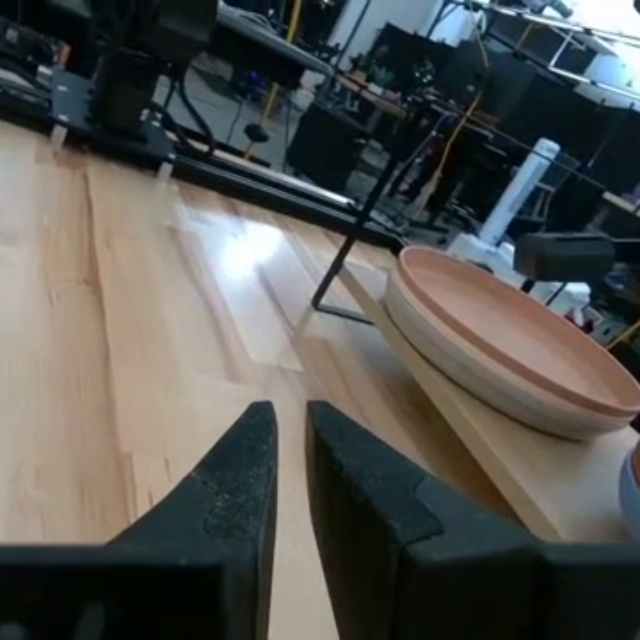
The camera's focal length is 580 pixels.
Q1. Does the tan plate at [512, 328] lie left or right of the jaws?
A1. right

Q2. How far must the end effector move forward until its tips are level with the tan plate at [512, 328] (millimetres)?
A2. 324

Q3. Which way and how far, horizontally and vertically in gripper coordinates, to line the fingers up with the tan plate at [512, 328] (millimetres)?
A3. 201 right; 106 down

